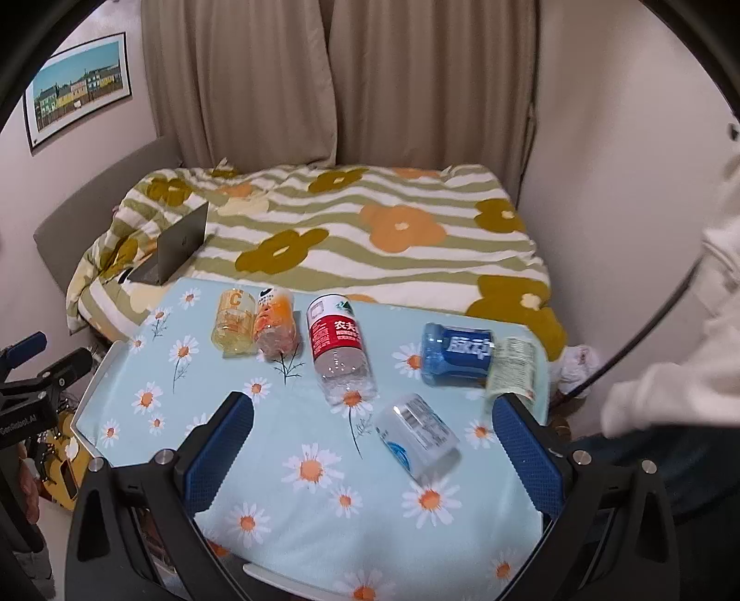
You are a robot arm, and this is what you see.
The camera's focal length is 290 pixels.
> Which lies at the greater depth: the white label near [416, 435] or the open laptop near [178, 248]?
The open laptop.
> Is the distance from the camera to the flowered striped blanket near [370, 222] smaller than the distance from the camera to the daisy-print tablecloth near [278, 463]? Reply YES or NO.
NO.
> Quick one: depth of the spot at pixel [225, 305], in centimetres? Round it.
Around 37 cm.
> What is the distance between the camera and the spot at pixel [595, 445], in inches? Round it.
Around 8 in.
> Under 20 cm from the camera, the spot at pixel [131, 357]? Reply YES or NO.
NO.
